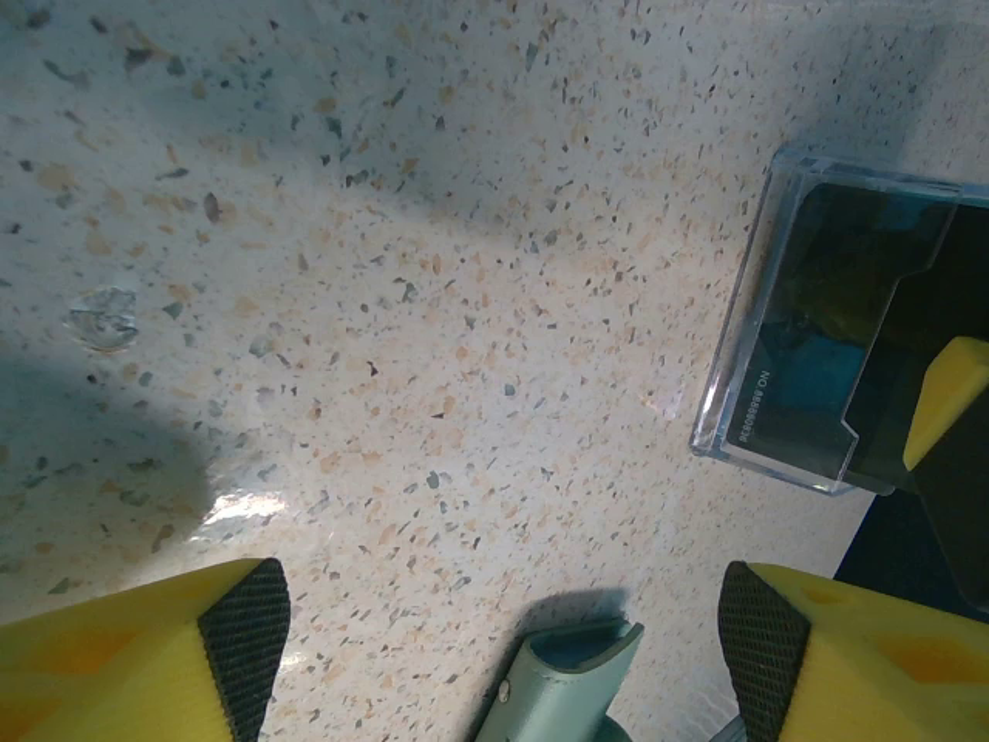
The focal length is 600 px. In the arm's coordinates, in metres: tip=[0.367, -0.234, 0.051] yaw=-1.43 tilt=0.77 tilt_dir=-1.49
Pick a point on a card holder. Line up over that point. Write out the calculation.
Card holder: at (819, 333)
Going straight down, the gripper lands at: (365, 474)
Gap right in the picture ≈ 0.144 m
Gap up in the picture ≈ -0.006 m, after correcting for the viewing angle (in raw pixels, the point is above the landing spot)
Picture right, in the arm's axes = (cos(yaw), sin(yaw)) = (cos(-1.43), sin(-1.43)) = (0.140, -0.990)
Picture up, in the arm's axes = (-sin(yaw), cos(yaw)) = (0.990, 0.140)
Move = gap right × picture right + gap up × picture up = 0.144 × (0.140, -0.990) + (-0.006) × (0.990, 0.140) = (0.014, -0.143) m
New position = tip + move = (0.367, -0.234) + (0.014, -0.143) = (0.381, -0.377) m
Length of the move = √(0.014² + (-0.143)²) = 0.144 m
Lined up to begin with (within 0.02 m)? 0.144 ≥ 0.02, so no
